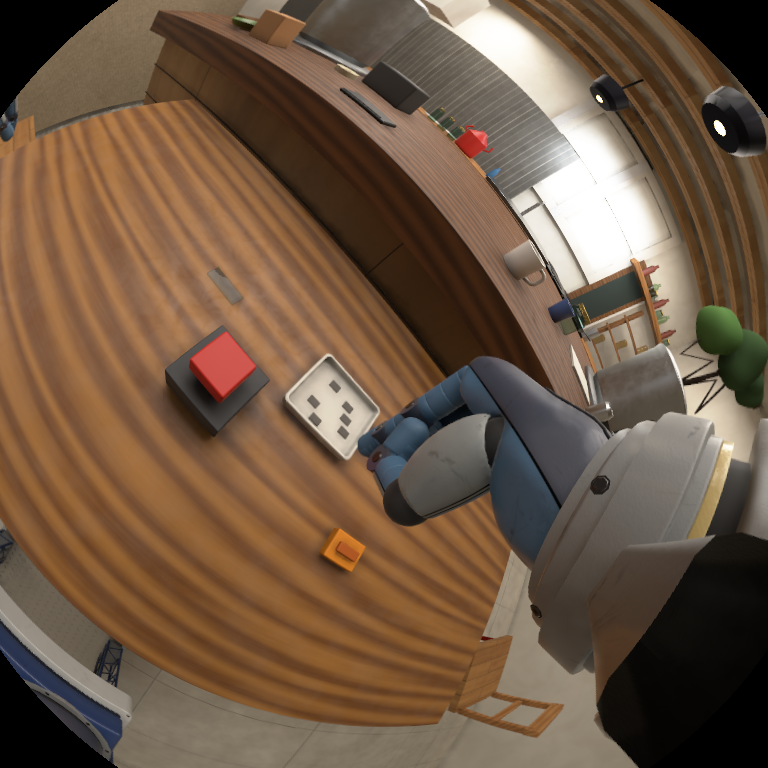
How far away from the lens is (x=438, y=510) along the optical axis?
82 millimetres

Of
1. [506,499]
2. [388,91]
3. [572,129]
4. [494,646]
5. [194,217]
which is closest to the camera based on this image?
[506,499]

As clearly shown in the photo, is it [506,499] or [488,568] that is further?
[488,568]

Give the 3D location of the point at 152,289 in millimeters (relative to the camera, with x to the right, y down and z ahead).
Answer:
(-342, -139, 300)

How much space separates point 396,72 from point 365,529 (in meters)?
1.42

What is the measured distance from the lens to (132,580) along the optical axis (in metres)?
0.18

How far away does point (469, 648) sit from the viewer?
1.529 ft

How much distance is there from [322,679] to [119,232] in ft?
2.60

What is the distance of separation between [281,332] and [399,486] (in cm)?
40.3

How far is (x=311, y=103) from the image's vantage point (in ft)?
1.25

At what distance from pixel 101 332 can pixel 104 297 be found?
0.06 meters

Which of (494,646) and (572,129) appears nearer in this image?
(494,646)

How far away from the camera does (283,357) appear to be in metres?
0.42

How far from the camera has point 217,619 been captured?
22.7 centimetres

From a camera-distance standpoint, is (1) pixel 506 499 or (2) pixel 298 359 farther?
(2) pixel 298 359

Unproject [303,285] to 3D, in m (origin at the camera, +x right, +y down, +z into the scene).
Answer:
(-0.151, -0.185, 0.492)

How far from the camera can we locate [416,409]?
5.13 inches

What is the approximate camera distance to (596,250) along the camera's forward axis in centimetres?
260.4

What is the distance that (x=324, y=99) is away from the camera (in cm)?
36.8

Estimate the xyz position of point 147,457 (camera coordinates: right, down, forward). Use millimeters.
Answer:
(-289, 90, 251)

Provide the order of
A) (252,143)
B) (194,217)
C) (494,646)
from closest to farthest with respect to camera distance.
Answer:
(194,217)
(252,143)
(494,646)

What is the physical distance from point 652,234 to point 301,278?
13.793 ft

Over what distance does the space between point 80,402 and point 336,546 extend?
0.41 m
